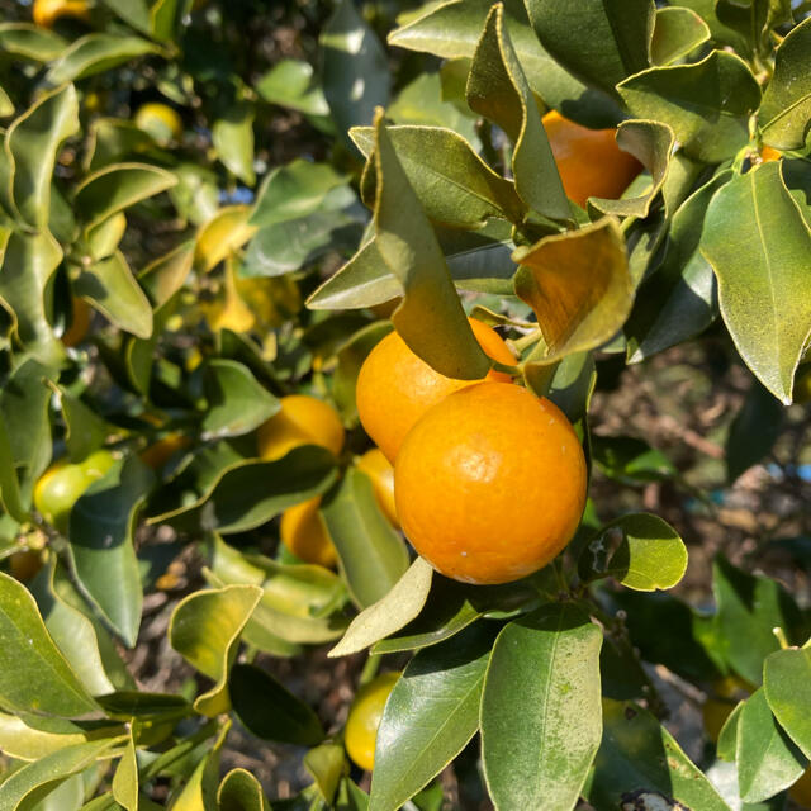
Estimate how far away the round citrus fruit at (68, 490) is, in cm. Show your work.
Opposite edges: (109, 450), (43, 520)
Physical span ≈ 2.6 cm
Span in the image = √((109 - 43)² + (520 - 450)²) = 96 px
Focal length ≈ 860 px
Depth = focal length · physical span / span in the image = 860 · 2.6 / 96 = 23.3 cm
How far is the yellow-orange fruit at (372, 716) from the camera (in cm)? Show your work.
Opposite edges: (386, 672), (358, 768)
Physical span ≈ 2.5 cm
Span in the image = √((386 - 358)² + (768 - 672)²) = 100 px
Depth = focal length · physical span / span in the image = 860 · 2.5 / 100 = 21.5 cm
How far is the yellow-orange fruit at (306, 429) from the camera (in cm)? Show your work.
Opposite edges: (257, 431), (345, 432)
Physical span ≈ 2.4 cm
Span in the image = √((345 - 257)² + (432 - 431)²) = 88 px
Depth = focal length · physical span / span in the image = 860 · 2.4 / 88 = 23.5 cm
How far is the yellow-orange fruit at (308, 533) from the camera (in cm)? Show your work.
Opposite edges: (310, 499), (331, 568)
Physical span ≈ 2.1 cm
Span in the image = √((331 - 310)² + (568 - 499)²) = 72 px
Depth = focal length · physical span / span in the image = 860 · 2.1 / 72 = 25.1 cm
